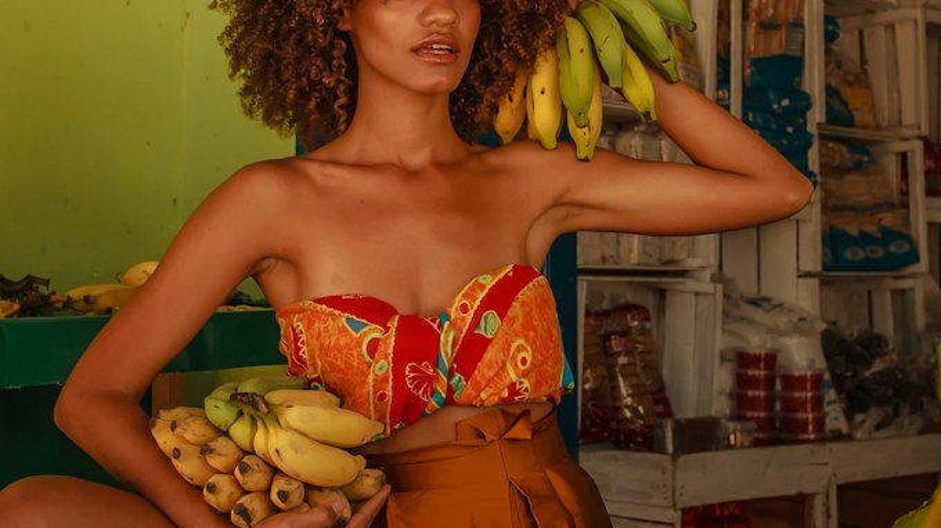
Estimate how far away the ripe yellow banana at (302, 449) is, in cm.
193.5
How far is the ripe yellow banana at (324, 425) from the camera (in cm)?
197.4
